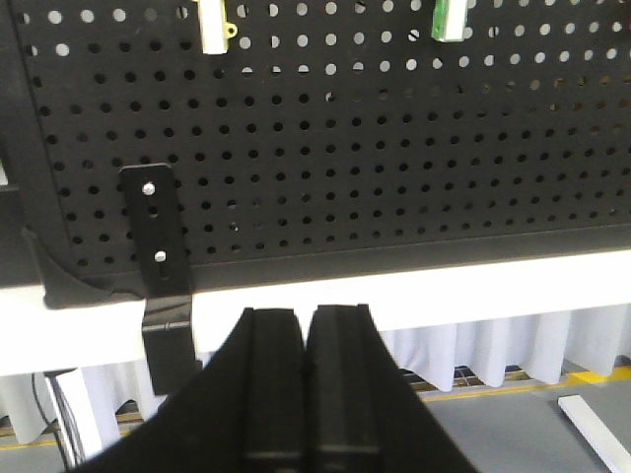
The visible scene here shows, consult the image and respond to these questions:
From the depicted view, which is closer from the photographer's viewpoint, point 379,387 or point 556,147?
point 379,387

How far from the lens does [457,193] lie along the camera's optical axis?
327 mm

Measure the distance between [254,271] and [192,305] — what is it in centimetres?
4.7

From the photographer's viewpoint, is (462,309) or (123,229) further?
(462,309)

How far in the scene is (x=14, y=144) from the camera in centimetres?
27.6

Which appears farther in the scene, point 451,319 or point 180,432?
point 451,319

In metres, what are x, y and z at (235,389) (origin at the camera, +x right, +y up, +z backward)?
(-0.011, -0.029, -0.080)

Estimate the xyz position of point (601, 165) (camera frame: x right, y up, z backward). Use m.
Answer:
(0.202, 0.034, -0.332)

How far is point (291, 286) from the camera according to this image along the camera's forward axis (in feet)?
1.114

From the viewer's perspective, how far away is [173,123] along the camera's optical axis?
283 millimetres

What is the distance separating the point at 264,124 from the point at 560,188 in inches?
8.16

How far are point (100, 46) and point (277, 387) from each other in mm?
239

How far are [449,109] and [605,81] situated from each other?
10.2 centimetres

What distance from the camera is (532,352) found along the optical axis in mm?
1343

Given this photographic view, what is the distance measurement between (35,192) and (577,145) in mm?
342

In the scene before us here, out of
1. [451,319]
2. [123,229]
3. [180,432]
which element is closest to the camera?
[180,432]

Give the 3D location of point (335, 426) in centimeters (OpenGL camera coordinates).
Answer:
(0.5, -3.2, -7.4)

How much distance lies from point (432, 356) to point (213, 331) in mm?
1105

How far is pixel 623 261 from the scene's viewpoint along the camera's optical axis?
0.362 metres

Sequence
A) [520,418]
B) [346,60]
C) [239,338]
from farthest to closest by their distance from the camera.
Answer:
1. [520,418]
2. [346,60]
3. [239,338]

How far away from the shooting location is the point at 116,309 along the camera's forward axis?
32.3 centimetres

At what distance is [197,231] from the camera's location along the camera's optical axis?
31.4 centimetres

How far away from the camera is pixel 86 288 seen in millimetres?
320
